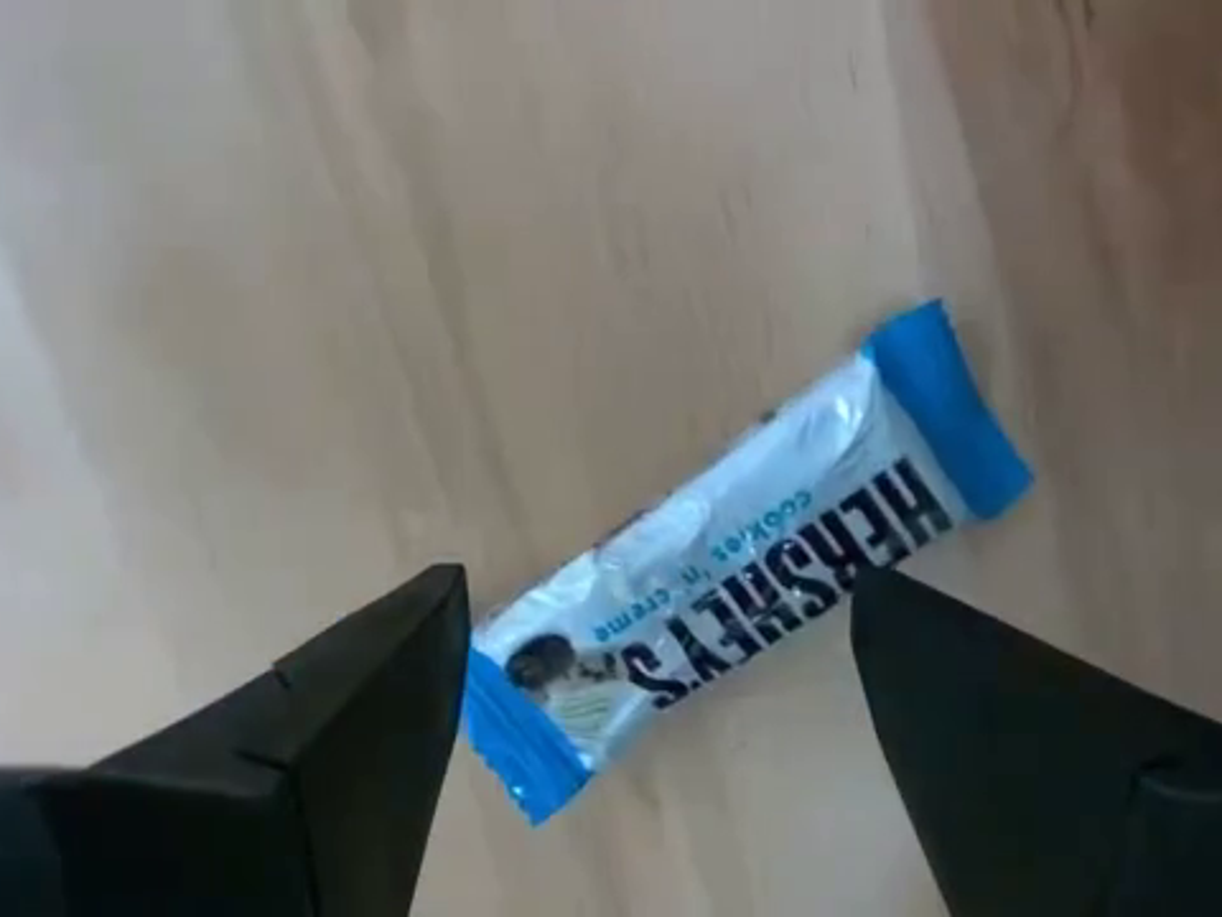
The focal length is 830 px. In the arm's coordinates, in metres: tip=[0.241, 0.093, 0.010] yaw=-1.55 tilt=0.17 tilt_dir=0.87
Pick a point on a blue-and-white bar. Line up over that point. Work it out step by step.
Blue-and-white bar: at (747, 559)
Going straight down, the gripper lands at: (675, 576)
Offset right in the picture ≈ 0.011 m
Offset up in the picture ≈ 0.004 m
Picture right, in the arm's axes = (cos(yaw), sin(yaw)) = (cos(-1.55), sin(-1.55)) = (0.021, -1.000)
Picture up, in the arm's axes = (-sin(yaw), cos(yaw)) = (1.000, 0.021)
Move = offset right · picture right + offset up · picture up = 0.011 · (0.021, -1.000) + 0.004 · (1.000, 0.021) = (0.004, -0.011) m
Target = tip + move = (0.241, 0.093) + (0.004, -0.011) = (0.245, 0.082) m
Distance to move = √(0.004² + (-0.011)²) = 0.012 m
Already lined up (within 0.02 m)? 0.012 < 0.02, so yes
